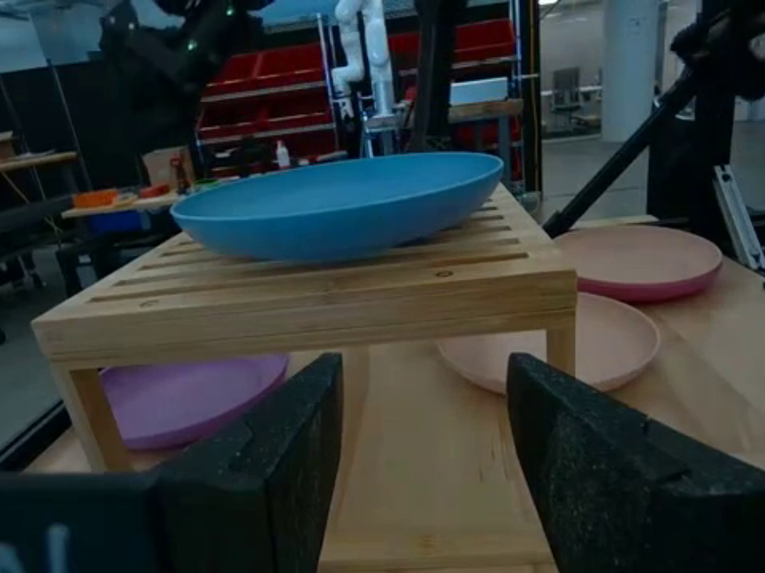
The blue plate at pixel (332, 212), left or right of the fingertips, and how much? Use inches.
left 1.3
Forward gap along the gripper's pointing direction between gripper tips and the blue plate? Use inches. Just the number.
4.4
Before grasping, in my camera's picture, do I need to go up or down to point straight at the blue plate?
up
